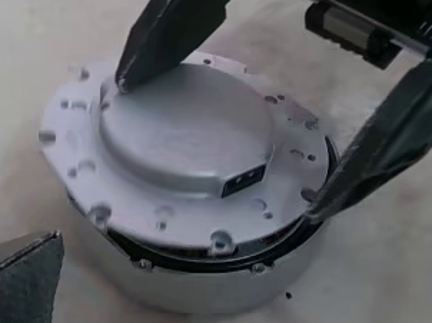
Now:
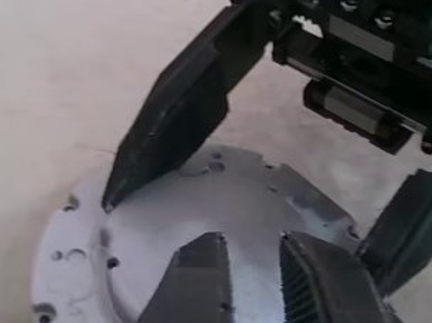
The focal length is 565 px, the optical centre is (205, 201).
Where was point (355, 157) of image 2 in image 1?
[308, 63]
